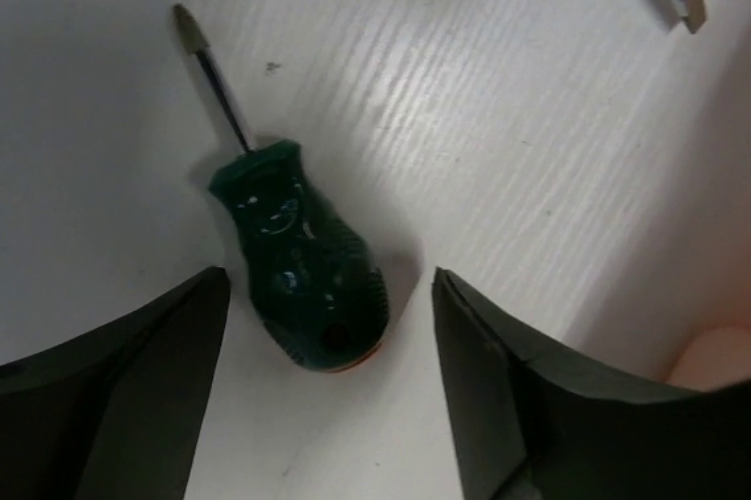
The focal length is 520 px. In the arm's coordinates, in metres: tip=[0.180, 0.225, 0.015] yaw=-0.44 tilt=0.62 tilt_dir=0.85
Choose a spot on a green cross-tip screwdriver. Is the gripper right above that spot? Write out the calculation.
Green cross-tip screwdriver: pixel (302, 261)
Going straight down, the gripper lands at: (328, 279)
Error right in the image ≈ -0.010 m
Error up in the image ≈ 0.014 m
Image right, in the arm's axes = (cos(yaw), sin(yaw)) = (cos(-0.44), sin(-0.44)) = (0.905, -0.426)
Image up, in the arm's axes = (-sin(yaw), cos(yaw)) = (0.426, 0.905)
Move = error right × image right + error up × image up = -0.010 × (0.905, -0.426) + 0.014 × (0.426, 0.905) = (-0.003, 0.017) m
Target = tip + move = (0.180, 0.225) + (-0.003, 0.017) = (0.177, 0.242) m
Distance to move = √((-0.003)² + 0.017²) = 0.017 m
Lined up (within 0.02 m)? 0.017 < 0.02, so yes
